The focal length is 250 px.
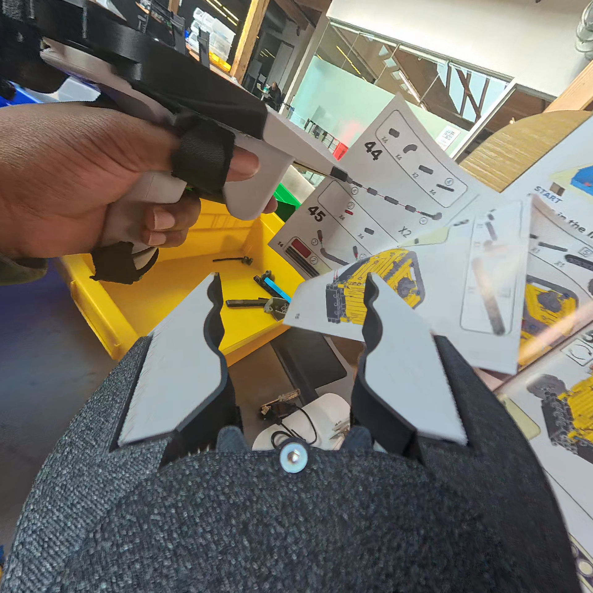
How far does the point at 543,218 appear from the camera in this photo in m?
0.156

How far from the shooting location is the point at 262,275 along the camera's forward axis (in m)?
0.445

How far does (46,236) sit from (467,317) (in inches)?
8.98

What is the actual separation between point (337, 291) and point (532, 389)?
0.396ft

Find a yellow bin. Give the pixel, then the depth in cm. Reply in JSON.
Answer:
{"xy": [179, 288], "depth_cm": 34.3}

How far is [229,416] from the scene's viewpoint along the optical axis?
7.6 cm

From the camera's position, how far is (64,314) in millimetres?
250

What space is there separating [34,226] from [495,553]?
0.638ft

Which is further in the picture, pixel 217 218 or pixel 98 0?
pixel 98 0

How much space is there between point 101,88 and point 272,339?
1.019 ft

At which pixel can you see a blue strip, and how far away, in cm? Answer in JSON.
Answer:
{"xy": [277, 288], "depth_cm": 43.3}

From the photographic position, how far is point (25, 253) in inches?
5.04

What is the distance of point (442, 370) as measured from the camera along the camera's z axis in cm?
7.6

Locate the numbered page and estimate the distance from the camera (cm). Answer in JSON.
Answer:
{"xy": [394, 179], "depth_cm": 16.4}

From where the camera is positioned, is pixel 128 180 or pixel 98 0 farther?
pixel 98 0

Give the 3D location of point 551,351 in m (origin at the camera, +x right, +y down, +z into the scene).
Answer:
(0.142, 0.030, 0.138)

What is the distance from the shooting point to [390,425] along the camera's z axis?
0.065m

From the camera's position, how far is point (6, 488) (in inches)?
6.25

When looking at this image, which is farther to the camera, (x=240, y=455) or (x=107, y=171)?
(x=107, y=171)

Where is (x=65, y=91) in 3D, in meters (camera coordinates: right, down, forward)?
(-0.391, -0.346, 0.421)
